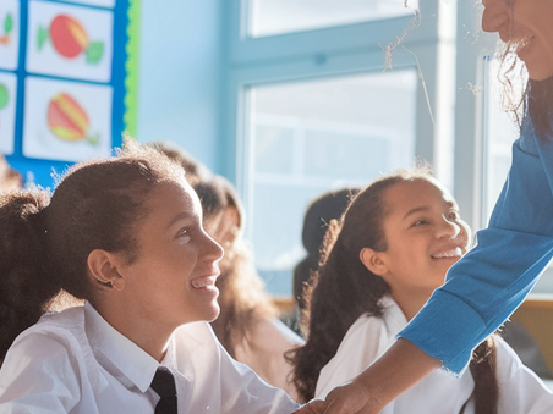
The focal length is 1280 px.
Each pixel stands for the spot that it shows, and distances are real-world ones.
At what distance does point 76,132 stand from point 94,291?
2669 mm

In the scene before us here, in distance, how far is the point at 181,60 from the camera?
4.81 meters

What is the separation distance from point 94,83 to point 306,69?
0.81m

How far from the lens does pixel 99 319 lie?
5.83ft

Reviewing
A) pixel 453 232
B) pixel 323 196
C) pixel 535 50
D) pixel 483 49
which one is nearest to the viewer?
pixel 535 50

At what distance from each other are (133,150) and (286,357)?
2.94ft

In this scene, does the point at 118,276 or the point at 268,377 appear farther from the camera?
the point at 268,377

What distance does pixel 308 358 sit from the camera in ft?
8.89

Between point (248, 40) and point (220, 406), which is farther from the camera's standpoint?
point (248, 40)

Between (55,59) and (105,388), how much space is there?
9.35 feet

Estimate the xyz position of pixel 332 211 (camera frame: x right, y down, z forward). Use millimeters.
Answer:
(143, 13, 3334)

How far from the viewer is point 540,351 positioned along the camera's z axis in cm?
370

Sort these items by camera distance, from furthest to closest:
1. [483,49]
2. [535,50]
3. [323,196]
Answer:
[483,49] > [323,196] > [535,50]

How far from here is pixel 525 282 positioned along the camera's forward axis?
190 centimetres

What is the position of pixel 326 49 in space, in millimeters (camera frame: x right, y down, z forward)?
(179, -580, 4720)

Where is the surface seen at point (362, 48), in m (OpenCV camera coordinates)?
(0.31, -0.57, 4.62)

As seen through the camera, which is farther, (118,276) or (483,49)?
(483,49)

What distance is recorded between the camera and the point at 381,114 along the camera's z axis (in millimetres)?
4642

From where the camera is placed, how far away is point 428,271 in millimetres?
2591

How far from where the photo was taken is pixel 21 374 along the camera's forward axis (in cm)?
160

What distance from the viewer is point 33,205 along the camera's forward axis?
1.90 m

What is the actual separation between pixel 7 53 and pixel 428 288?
2168 mm

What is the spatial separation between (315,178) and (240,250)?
159 centimetres
